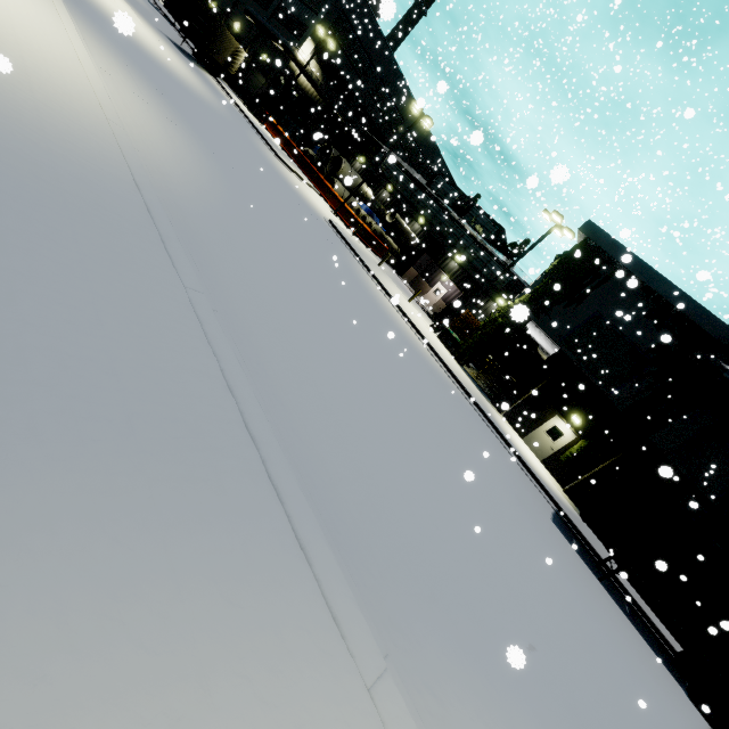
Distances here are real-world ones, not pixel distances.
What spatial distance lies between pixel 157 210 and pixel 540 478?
1739cm

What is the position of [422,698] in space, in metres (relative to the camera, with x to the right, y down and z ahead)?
(0.58, 3.39, 3.69)

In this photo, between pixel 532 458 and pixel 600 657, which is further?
pixel 532 458

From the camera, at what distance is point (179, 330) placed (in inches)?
172

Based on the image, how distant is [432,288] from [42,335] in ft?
120

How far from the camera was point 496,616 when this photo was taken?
5918 mm

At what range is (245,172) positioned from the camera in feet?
50.3

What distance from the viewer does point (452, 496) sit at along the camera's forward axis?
317 inches

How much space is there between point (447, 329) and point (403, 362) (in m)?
11.7

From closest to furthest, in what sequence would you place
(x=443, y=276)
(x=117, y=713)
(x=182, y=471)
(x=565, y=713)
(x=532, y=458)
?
(x=117, y=713) → (x=182, y=471) → (x=565, y=713) → (x=532, y=458) → (x=443, y=276)

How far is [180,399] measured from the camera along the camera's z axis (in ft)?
12.0

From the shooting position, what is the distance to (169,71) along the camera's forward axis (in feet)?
60.2

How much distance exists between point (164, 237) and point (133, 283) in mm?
1656

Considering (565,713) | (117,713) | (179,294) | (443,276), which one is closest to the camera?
(117,713)

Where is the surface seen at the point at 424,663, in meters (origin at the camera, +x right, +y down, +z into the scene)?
(0.67, 3.33, 4.05)

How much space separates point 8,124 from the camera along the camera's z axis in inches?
182

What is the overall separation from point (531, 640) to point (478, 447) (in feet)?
23.7

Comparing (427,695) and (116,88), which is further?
(116,88)

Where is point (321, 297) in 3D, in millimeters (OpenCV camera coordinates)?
(-1292, -2015, 11023)

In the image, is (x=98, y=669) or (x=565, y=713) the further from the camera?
(x=565, y=713)

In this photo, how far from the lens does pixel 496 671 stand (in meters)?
4.93

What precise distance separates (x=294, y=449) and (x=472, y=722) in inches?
142

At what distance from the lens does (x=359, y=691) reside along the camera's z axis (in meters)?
2.94
